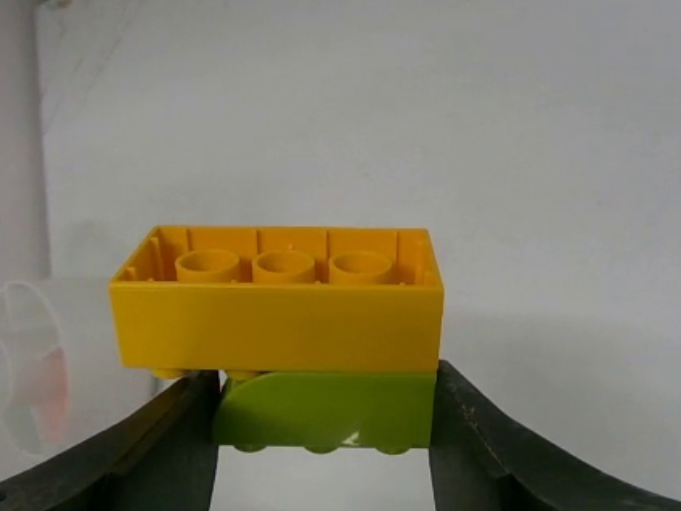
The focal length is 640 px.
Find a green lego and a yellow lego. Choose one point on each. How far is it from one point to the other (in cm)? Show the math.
Green lego: pixel (317, 410), depth ≈ 13.0 cm
Yellow lego: pixel (244, 301), depth ≈ 11.8 cm
Gap across the image ≈ 2.6 cm
Depth gap = 13.0 - 11.8 = 1.2 cm
Straight-line distance = sqrt(gap across the image^2 + depth gap^2) = sqrt(2.6^2 + 1.2^2) = 2.9 cm
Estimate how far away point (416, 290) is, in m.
0.117
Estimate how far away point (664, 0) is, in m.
0.292
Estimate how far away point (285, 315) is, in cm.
11.9
